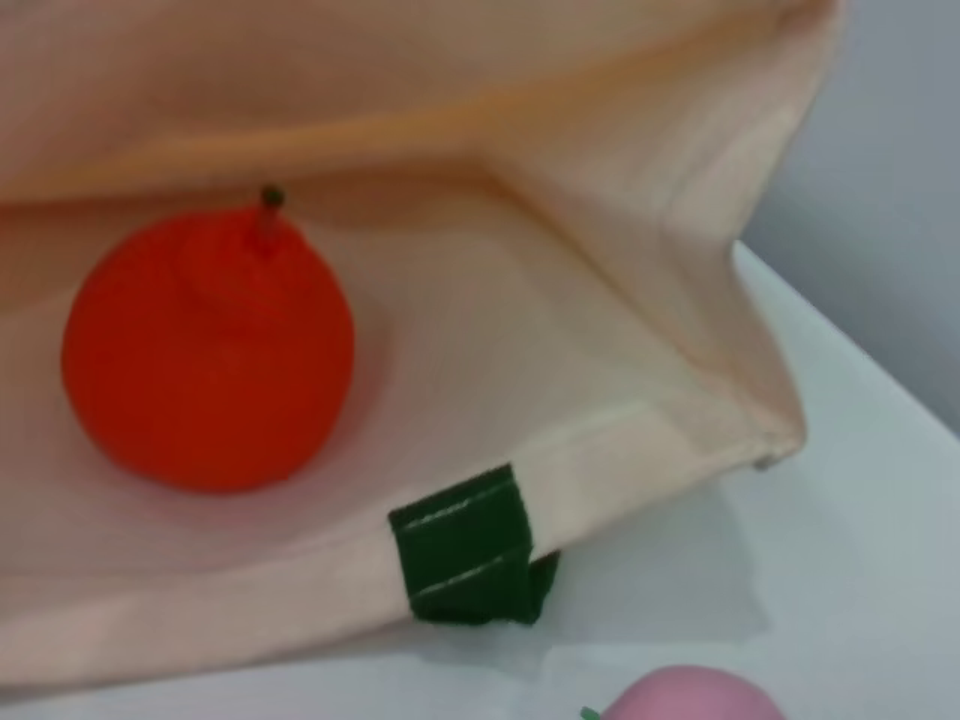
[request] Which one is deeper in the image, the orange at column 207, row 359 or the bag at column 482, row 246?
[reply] The bag
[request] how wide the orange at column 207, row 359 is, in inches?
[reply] ~3.3 inches
